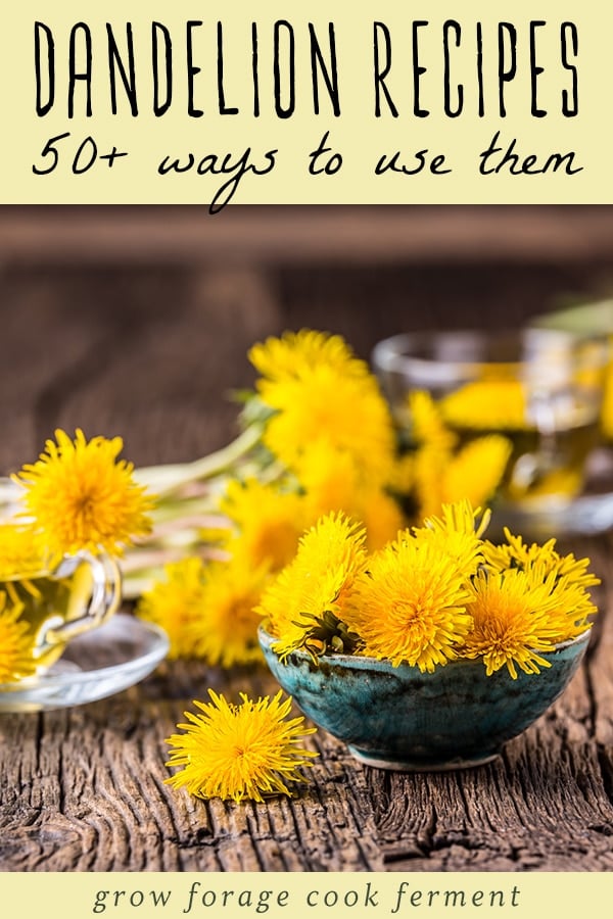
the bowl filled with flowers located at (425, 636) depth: 68 cm.
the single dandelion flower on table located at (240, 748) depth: 70 cm.
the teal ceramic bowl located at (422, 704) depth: 70 cm.
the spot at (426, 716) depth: 70 cm.
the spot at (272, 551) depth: 84 cm.
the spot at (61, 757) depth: 76 cm.
